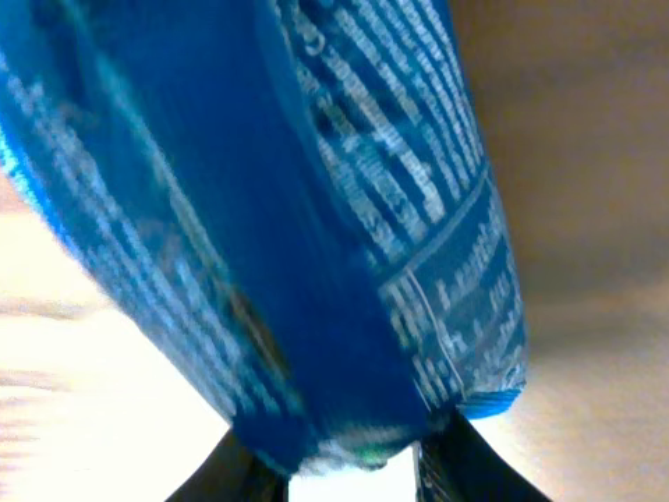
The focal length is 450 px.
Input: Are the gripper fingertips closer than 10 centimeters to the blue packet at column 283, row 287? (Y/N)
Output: Y.
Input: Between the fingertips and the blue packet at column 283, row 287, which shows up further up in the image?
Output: The blue packet at column 283, row 287.
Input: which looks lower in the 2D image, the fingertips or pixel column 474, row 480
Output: Pixel column 474, row 480.
